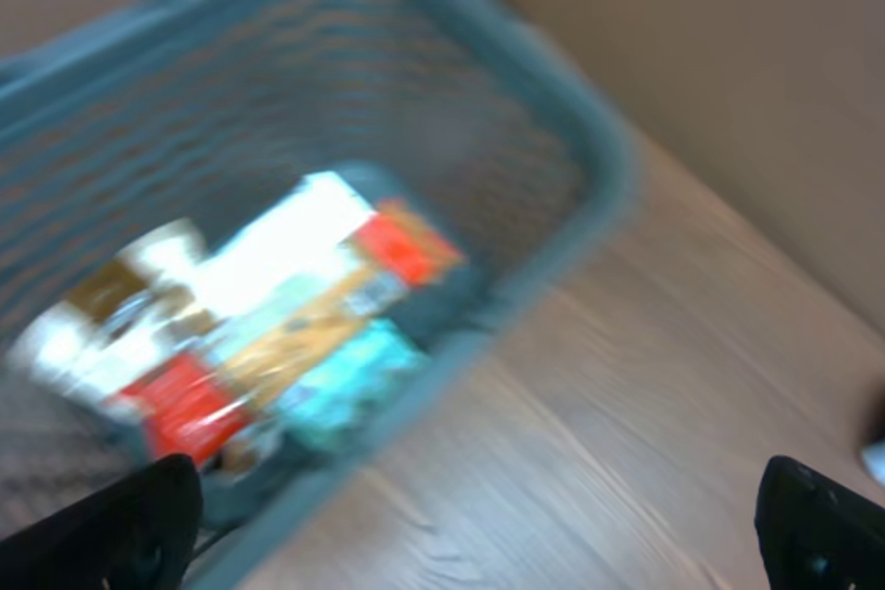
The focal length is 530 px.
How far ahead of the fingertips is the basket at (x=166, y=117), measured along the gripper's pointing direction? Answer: around 31.2 centimeters
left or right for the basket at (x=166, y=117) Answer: left
